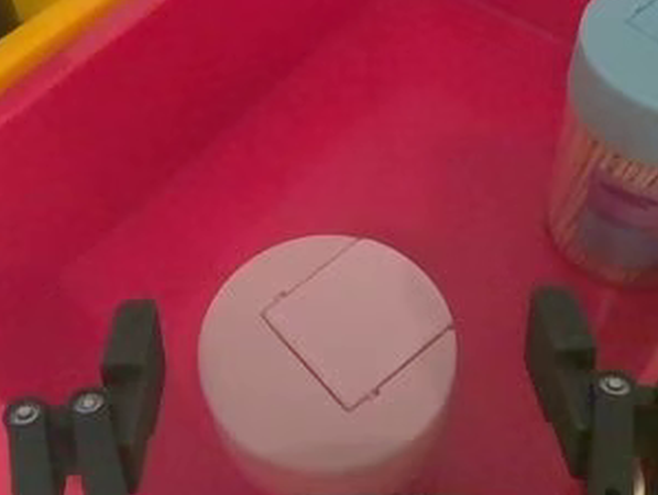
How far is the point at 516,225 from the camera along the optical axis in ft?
0.881

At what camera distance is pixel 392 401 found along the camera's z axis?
0.160 meters

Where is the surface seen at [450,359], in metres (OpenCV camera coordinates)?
(0.022, 0.020, 0.162)

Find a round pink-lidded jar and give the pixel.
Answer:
(329, 399)

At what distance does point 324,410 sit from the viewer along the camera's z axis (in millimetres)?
161

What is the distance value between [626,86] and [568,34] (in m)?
0.118

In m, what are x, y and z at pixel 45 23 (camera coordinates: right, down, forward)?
(-0.080, -0.063, 0.235)

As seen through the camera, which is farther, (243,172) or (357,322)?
(243,172)

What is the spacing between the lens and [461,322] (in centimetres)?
25.2

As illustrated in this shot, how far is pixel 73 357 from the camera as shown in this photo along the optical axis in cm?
25.9

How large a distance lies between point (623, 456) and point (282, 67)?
0.196 metres

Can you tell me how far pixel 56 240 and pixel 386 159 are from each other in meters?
0.108

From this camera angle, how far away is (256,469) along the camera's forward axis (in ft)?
0.545

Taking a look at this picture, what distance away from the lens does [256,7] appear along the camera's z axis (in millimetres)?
275

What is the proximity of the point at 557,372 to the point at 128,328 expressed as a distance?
0.081 m

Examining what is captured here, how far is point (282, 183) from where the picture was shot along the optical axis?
0.933 ft

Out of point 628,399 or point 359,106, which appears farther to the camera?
point 359,106

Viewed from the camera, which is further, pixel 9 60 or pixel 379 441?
pixel 9 60
